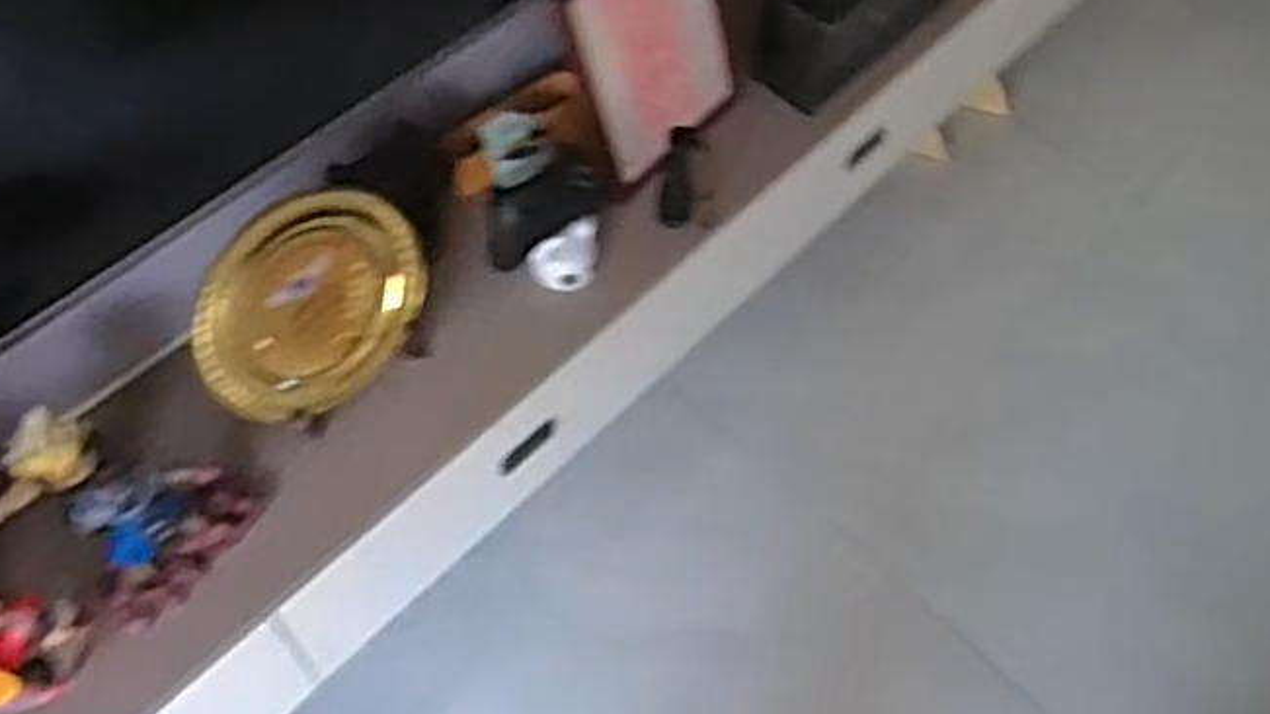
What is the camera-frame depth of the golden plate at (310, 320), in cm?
110.8
